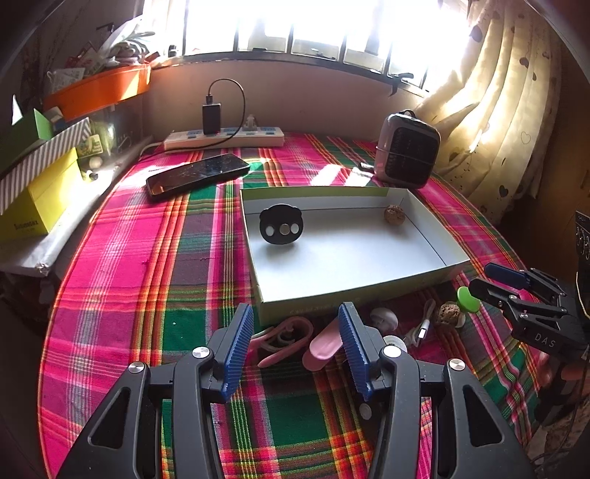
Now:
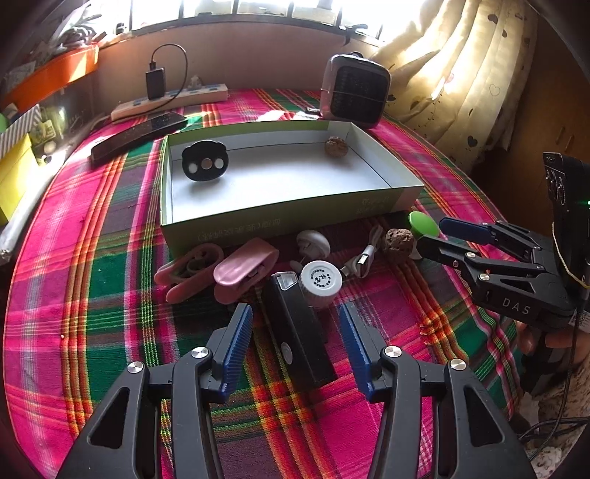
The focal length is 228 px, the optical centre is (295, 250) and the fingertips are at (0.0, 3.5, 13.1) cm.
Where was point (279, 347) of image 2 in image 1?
[356, 406]
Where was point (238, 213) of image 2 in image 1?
[328, 295]
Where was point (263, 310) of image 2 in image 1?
[341, 375]
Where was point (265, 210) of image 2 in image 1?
[350, 292]
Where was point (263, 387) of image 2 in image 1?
[339, 436]
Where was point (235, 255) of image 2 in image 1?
[326, 331]
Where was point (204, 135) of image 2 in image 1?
[277, 195]
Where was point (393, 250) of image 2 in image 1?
[444, 324]
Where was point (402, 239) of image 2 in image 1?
[452, 314]
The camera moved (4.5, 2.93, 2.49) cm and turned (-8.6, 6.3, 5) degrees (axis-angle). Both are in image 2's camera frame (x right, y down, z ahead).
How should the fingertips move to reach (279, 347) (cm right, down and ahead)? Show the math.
Match in image 1: (356, 406)
Lens distortion: too large to triangulate
Depth: about 12.0 cm
Right of the camera: about -0.9 cm
Down from the camera: about 5.5 cm
From the fingertips = (right, down, depth) - fingertips = (-0.9, 5.5, 12.0) - (0.0, 3.5, 13.1) = (-0.9, 2.0, -1.1) cm
If I closed now, would that point be between the fingertips? maybe
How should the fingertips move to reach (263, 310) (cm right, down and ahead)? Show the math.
Match in image 1: (341, 375)
Lens distortion: too large to triangulate
Depth: about 14.1 cm
Right of the camera: about -2.0 cm
Down from the camera: about 3.9 cm
From the fingertips = (right, down, depth) - fingertips = (-2.0, 3.9, 14.1) - (0.0, 3.5, 13.1) = (-2.0, 0.4, 1.0) cm
If I closed now, would that point be between the fingertips? maybe
